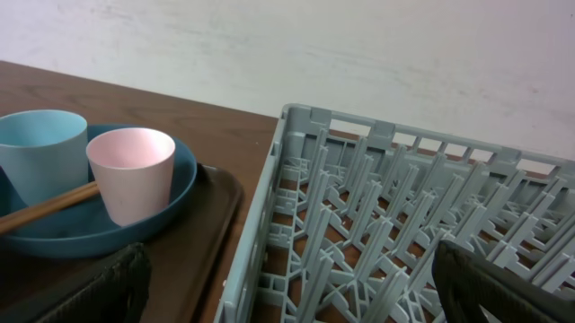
Which is the farther of the dark-blue plate at 76,241 and the pink cup at 130,152 from the gripper's fingertips?
Answer: the pink cup
Please say whether the light-blue cup at 42,134 appears left or right of the pink cup at 130,152 in the photo.
Answer: left
quick one: in the image, would the light-blue cup at 42,134 go down or up to get to the dark-blue plate at 76,241?
Answer: down
Would advancing the gripper 110 mm along its pointing direction leave the fingertips short of the point level with the light-blue cup at 42,134? Reply YES or NO.
Answer: YES
